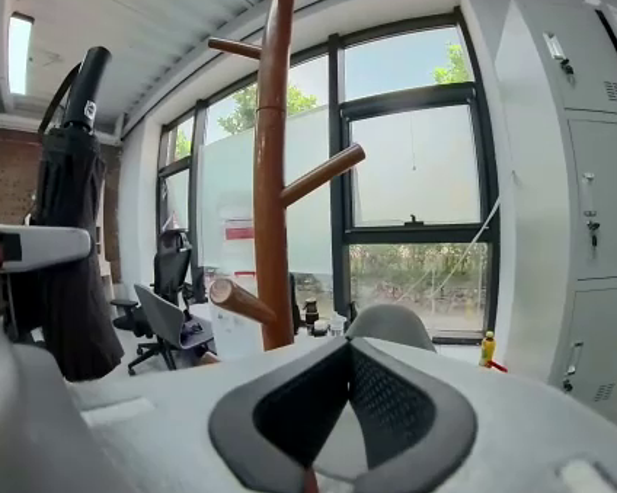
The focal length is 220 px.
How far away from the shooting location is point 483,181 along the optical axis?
888 millimetres

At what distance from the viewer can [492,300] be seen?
90.5cm

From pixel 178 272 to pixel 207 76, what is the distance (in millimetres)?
1780

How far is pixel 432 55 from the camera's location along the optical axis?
0.970 metres

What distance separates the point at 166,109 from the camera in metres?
2.221

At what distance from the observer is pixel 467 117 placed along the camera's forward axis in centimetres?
90.1

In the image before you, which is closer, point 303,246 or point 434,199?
point 434,199

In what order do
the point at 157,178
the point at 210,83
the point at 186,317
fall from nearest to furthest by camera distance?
1. the point at 186,317
2. the point at 210,83
3. the point at 157,178

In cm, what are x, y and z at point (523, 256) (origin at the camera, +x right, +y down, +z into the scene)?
(77.6, 5.3, 57.3)

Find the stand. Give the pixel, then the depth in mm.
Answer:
(274, 153), 198 mm

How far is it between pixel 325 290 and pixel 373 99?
4.282 feet

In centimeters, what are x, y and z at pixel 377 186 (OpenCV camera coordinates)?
(40.9, -36.1, 124.4)

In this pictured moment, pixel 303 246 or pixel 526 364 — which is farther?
pixel 303 246

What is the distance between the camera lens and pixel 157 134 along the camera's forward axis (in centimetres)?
258.0

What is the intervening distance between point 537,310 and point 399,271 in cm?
81.1

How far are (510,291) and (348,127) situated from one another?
1309mm

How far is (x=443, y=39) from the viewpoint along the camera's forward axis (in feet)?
2.987

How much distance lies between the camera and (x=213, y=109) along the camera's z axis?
82.64 inches
